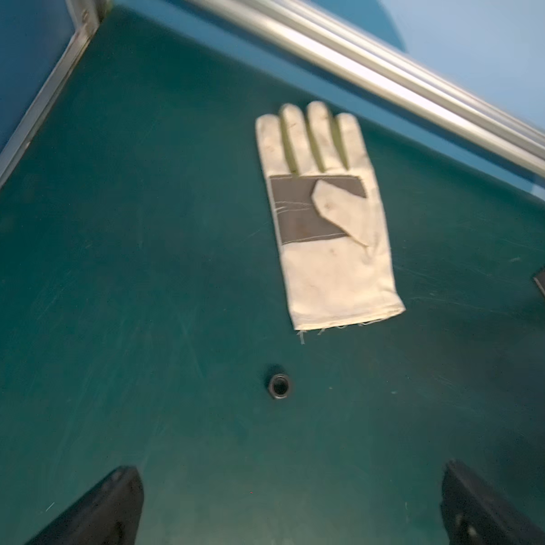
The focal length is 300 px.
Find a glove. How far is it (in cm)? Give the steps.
Location: (324, 197)
Edges: (307, 126), (349, 324)
Size in the image = sqrt((349 - 307)**2 + (324 - 126)**2) = 202 px
Real size ~ 22.2 cm
Distance = focal length * real size / size in the image = 300 * 22.2 / 202 = 33.0 cm
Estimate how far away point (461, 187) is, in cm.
41.1
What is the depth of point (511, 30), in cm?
30.7
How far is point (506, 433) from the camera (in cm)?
32.7
